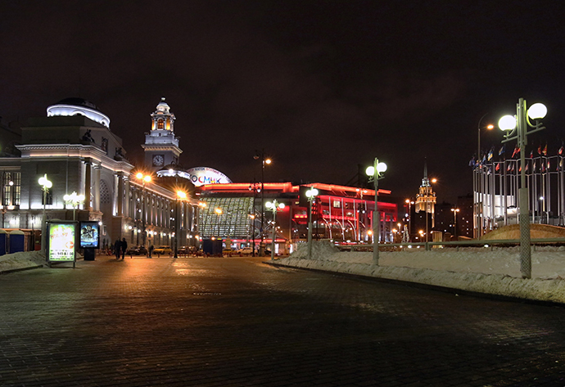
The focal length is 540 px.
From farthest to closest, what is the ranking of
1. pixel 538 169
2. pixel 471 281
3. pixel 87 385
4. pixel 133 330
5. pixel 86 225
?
1. pixel 538 169
2. pixel 86 225
3. pixel 471 281
4. pixel 133 330
5. pixel 87 385

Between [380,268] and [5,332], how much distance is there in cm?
1775

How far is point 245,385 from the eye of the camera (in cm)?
510

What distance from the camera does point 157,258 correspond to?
57804mm

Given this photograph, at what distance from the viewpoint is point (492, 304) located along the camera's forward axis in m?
13.0

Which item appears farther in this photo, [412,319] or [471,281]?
[471,281]

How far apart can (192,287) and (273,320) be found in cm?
801

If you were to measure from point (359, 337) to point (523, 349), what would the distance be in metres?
2.08

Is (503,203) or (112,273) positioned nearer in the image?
(112,273)

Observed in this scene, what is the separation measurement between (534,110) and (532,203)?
40.1 m

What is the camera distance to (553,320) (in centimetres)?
1027

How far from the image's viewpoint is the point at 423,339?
26.0ft

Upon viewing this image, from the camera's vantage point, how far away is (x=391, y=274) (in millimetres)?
21719

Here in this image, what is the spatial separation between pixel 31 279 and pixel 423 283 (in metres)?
14.4

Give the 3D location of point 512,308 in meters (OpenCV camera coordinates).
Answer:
(4.86, 2.48, 12.13)

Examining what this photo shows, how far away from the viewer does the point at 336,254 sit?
36.3m

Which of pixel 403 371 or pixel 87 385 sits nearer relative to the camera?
pixel 87 385

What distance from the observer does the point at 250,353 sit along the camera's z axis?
6615 millimetres

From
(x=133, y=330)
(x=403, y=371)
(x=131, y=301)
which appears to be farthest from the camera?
(x=131, y=301)

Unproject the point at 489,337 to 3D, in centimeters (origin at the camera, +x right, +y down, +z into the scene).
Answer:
(297, 209, 816)

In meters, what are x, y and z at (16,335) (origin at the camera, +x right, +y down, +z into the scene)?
(-3.88, 2.07, 7.52)

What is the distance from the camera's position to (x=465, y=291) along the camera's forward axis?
15.7 meters

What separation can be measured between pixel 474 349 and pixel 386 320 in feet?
9.41
